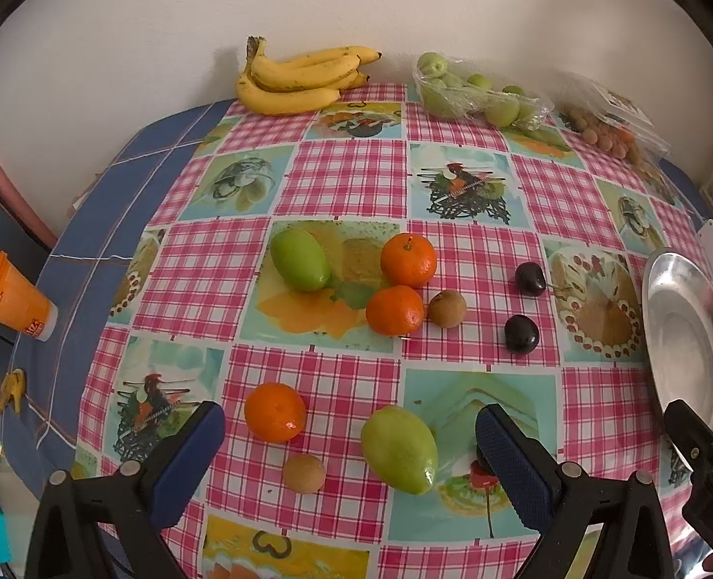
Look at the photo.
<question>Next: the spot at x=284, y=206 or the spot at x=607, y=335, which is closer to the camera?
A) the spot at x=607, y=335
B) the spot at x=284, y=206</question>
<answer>A)</answer>
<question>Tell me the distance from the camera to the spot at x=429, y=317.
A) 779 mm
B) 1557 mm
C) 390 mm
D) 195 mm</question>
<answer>D)</answer>
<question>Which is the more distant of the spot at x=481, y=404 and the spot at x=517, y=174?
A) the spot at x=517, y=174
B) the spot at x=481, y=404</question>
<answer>A)</answer>
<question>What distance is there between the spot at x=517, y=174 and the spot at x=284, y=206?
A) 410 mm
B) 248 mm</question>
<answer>B)</answer>
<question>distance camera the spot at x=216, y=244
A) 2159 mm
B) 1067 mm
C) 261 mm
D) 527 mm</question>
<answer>C)</answer>
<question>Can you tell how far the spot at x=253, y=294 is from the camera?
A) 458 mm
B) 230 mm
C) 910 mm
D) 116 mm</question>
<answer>B)</answer>
